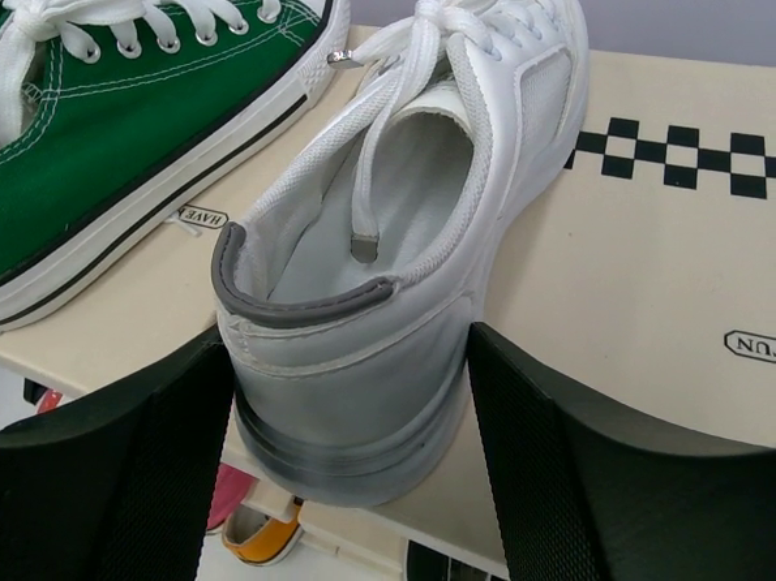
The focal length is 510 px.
Measured left/right from the fingertips, the sneaker at (125, 91) sits 9.3 centimeters left.
The camera sees the sneaker at (125, 91) at a depth of 20.5 centimeters.
